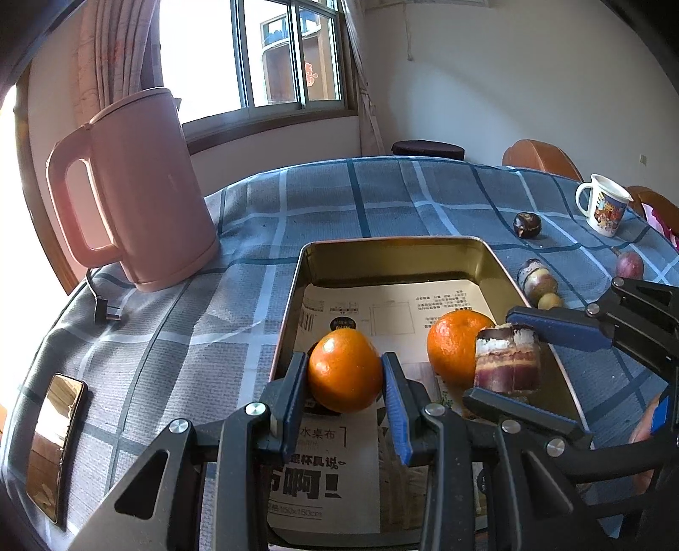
Measured from the camera, the farther of the spot at x=166, y=265 and the gold metal tin near x=395, y=247 is the spot at x=166, y=265.
In the real scene, the pink kettle near x=132, y=190 and the dark fruit near x=526, y=224 are separated by 471 millimetres, point to point.
The camera sees the pink kettle near x=132, y=190 at a depth of 191 millimetres.
